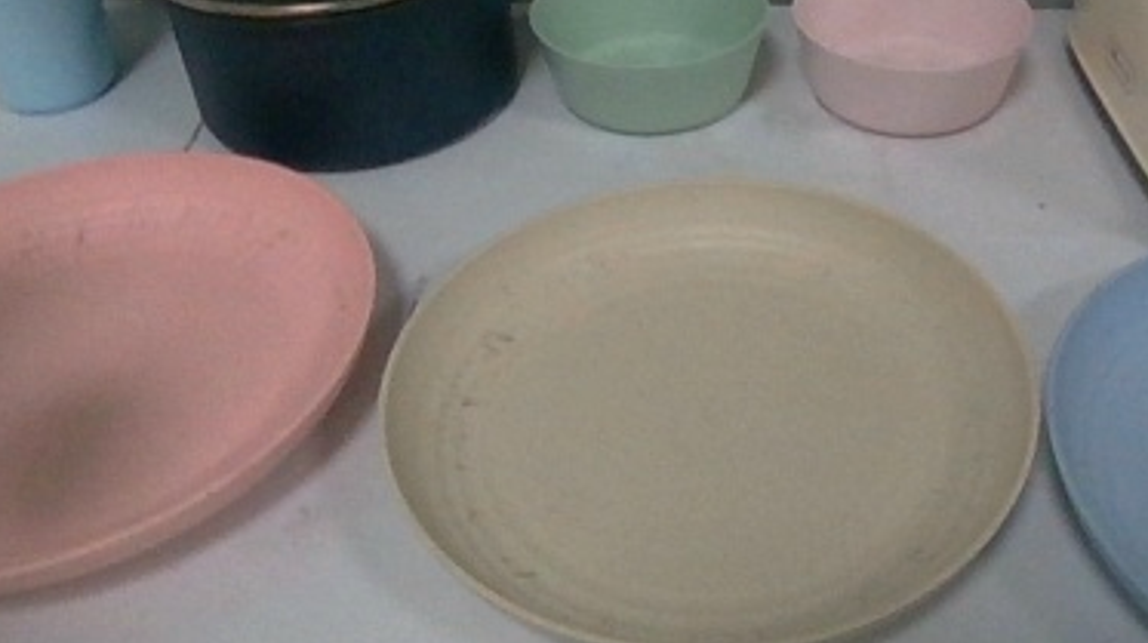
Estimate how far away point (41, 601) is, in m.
0.364
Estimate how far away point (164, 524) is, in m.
0.376
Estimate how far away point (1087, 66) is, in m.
0.603
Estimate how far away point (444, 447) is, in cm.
41.4
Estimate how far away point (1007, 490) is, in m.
0.379
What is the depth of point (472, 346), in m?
0.456
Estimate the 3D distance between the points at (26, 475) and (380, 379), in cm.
12.4
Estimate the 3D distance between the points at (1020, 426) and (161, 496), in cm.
28.5
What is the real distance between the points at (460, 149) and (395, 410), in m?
0.206
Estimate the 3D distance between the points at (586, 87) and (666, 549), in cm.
27.9
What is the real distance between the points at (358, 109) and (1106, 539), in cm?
38.3
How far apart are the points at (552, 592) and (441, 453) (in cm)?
6.8
